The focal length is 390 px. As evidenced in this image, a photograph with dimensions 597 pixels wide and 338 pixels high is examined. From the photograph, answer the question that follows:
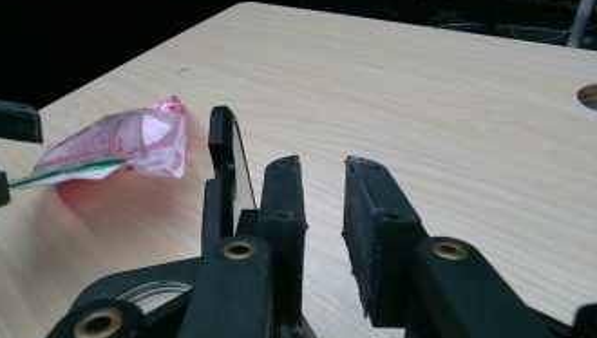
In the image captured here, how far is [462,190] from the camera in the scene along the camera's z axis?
29.1 centimetres

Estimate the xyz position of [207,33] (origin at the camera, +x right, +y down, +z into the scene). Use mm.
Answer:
(-140, -208, 596)

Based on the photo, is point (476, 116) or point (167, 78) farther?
point (167, 78)

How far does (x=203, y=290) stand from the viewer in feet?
0.197

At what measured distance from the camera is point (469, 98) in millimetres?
372

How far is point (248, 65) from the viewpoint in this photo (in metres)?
0.493

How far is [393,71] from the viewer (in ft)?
1.409

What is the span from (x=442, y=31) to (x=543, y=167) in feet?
0.818

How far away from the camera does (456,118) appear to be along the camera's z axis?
35.4 cm

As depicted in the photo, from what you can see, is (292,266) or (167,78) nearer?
(292,266)

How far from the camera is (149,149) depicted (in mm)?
300

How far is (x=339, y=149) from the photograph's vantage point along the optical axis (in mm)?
346

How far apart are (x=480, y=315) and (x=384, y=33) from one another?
0.495 meters

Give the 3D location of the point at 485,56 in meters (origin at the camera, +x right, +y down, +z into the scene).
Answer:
(0.201, -0.121, 0.424)

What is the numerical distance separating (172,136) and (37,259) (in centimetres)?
14.4

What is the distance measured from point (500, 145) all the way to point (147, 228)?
0.954 ft

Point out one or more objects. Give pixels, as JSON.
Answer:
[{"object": "upright lid", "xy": [221, 165]}]

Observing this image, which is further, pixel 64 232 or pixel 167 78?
pixel 167 78
